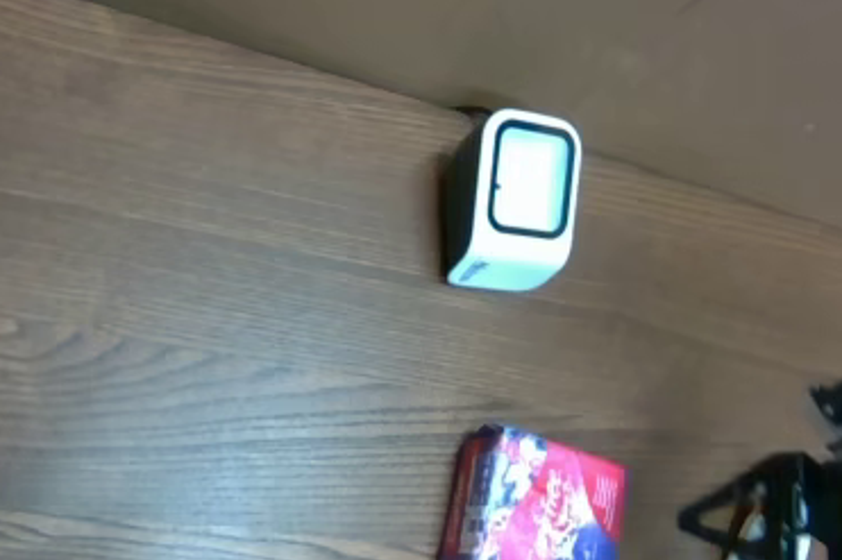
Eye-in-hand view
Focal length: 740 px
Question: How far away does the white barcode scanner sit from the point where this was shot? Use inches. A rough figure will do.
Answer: 22

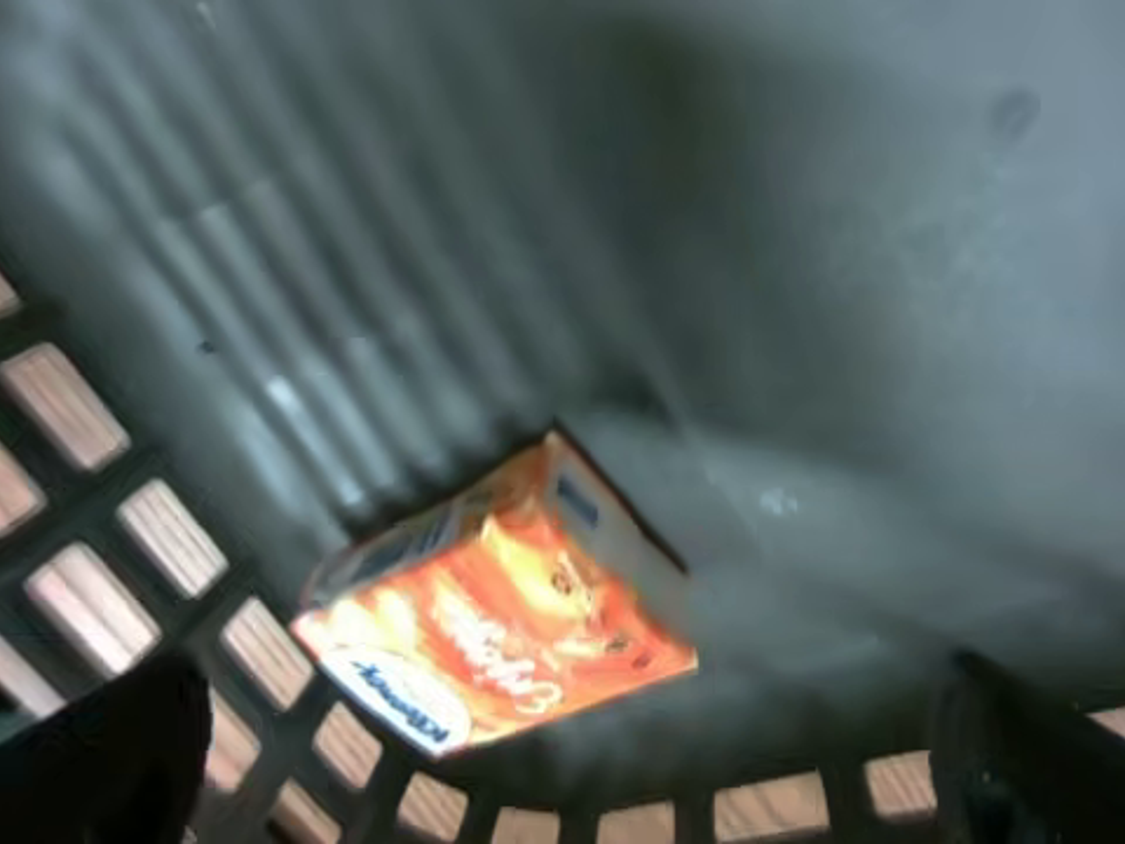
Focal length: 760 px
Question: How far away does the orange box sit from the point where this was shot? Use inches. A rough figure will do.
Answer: 6

